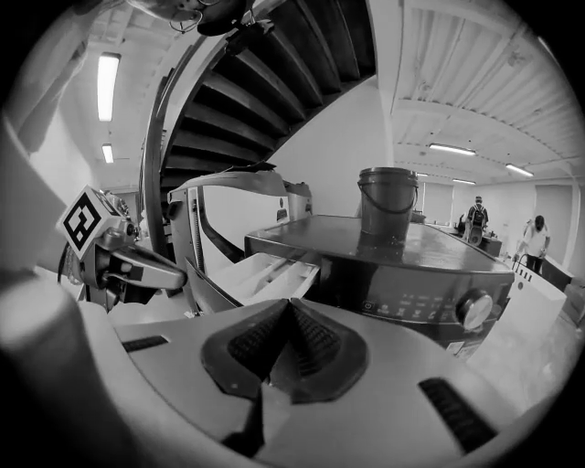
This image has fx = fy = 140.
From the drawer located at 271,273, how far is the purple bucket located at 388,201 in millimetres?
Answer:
320 millimeters.
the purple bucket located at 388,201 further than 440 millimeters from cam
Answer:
No.
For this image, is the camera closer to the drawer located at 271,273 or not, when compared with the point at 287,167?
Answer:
Yes.
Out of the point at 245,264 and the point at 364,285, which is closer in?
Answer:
The point at 364,285.
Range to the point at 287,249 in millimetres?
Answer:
266 millimeters.
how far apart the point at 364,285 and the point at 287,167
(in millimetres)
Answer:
1801 millimeters.
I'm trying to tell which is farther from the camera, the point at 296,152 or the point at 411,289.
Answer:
The point at 296,152.
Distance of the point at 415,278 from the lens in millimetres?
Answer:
159 millimeters.
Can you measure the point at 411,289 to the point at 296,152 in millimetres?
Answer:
1834 millimeters.
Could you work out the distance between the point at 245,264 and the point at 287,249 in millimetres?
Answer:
91 millimeters.
